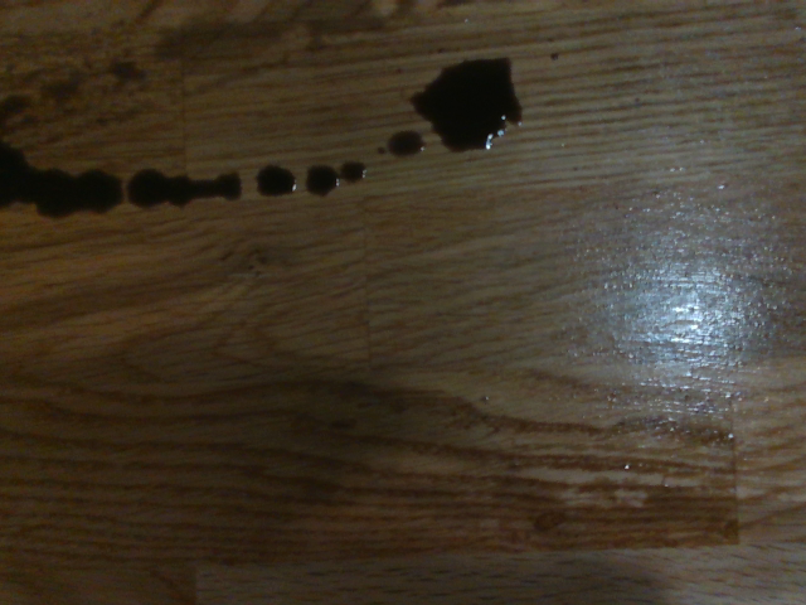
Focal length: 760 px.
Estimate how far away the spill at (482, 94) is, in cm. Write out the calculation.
Physical size ≈ 2.6 cm
Endpoints: (434, 128), (510, 75)
Size in pixels = √((510 - 434)² + (128 - 75)²) = 93 px
Depth = focal length × physical size / size in pixels = 760 × 2.6 / 93 = 21.2 cm
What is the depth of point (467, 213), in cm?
21.4
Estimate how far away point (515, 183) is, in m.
0.214
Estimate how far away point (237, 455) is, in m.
0.212
